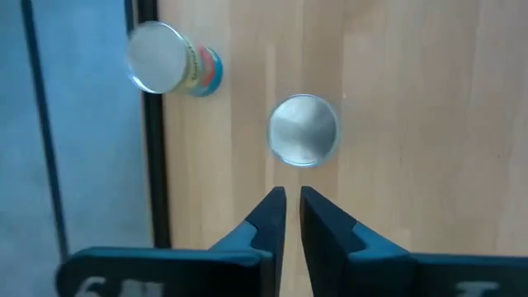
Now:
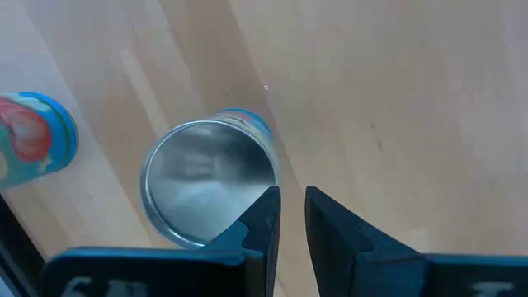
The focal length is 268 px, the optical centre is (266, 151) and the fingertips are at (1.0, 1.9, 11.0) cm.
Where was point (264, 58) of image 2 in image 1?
[351, 76]
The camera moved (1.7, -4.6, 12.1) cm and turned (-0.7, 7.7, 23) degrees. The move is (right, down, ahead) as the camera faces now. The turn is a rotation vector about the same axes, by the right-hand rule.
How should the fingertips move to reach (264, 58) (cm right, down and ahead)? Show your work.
Match in image 1: (351, 76)
Lens distortion: small, but the point shifts too little to triangulate reliably
Depth ~ 20.5 cm
Right of the camera = (x - centre x) * depth / focal length = (264 - 266) * 20.5 / 268 = -0.2 cm
Down from the camera = (y - centre y) * depth / focal length = (58 - 151) * 20.5 / 268 = -7.1 cm
Offset = (right, down, depth) - fingertips = (-0.2, -7.1, 20.5) - (1.0, 1.9, 11.0) = (-1.2, -9.0, 9.5) cm
If I closed now, would that point be between the fingertips? no
